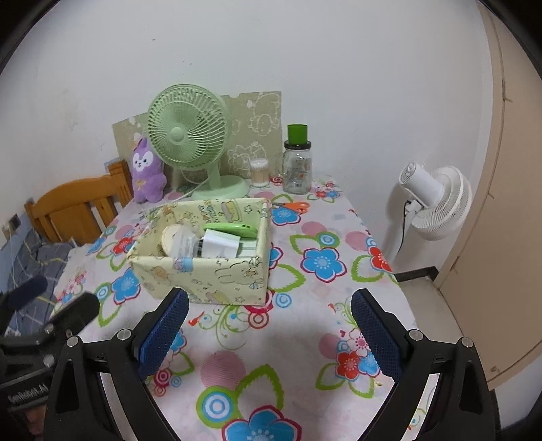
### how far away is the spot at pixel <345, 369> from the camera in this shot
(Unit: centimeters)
20.5 centimeters

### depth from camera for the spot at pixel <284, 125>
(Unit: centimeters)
58.9 centimeters

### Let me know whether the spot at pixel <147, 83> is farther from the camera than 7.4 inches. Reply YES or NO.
YES

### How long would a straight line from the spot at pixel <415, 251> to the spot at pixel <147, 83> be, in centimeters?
146.4 centimeters

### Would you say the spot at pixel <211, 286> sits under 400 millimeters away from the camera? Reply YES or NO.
YES

